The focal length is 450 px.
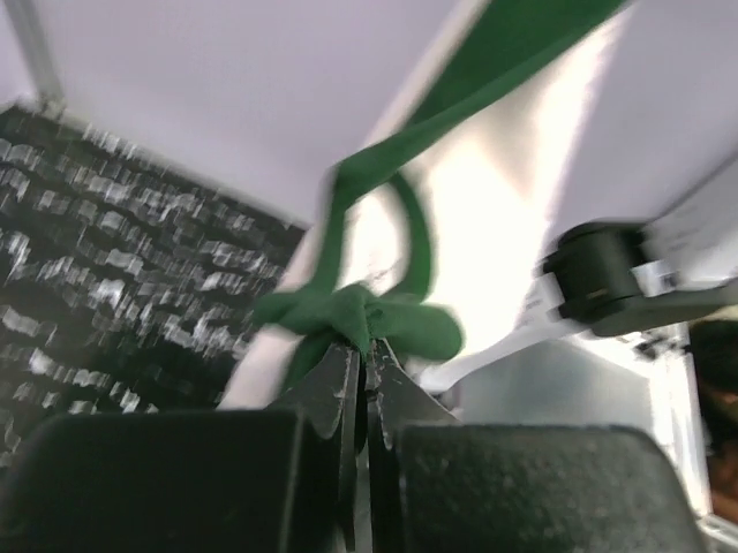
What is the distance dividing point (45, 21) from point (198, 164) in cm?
30.5

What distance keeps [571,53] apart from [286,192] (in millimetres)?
679

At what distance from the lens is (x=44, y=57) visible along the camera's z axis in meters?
0.757

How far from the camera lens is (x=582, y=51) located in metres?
0.207

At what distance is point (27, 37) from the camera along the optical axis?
72.8 cm

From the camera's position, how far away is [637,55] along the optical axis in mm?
532

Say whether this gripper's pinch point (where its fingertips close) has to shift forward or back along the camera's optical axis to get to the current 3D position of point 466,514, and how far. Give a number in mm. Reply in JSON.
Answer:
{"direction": "back", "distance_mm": 114}

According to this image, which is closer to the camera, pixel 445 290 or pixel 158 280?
pixel 445 290

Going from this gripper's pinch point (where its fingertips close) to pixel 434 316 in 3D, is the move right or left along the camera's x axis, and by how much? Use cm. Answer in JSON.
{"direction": "right", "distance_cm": 2.8}

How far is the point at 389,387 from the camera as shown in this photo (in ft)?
0.302

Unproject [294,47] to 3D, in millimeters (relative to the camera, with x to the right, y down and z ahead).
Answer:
(-106, -325, 622)

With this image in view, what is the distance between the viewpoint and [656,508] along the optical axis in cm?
3.0

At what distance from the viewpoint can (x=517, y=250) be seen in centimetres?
23.3

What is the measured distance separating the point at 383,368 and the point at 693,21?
608 mm

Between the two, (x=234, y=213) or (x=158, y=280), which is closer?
(x=158, y=280)

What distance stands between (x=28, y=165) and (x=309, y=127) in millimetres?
460

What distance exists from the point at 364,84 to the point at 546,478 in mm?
669

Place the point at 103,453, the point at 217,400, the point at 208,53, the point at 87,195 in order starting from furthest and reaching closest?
the point at 87,195, the point at 208,53, the point at 217,400, the point at 103,453

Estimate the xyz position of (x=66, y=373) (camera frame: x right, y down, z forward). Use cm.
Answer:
(-38.9, 11.9, 56.8)

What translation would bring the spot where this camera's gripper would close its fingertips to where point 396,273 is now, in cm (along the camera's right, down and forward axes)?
(1.5, -2.3, 8.9)

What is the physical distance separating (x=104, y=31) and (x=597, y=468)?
0.883 meters

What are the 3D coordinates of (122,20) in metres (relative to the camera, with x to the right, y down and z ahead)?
(-0.372, -0.391, 0.666)

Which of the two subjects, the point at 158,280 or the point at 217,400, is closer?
the point at 217,400

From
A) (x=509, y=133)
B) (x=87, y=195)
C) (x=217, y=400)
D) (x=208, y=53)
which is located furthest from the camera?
(x=87, y=195)

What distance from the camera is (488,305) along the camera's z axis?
9.39 inches

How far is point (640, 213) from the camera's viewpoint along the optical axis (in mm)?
703

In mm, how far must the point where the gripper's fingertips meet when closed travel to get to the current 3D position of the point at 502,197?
123
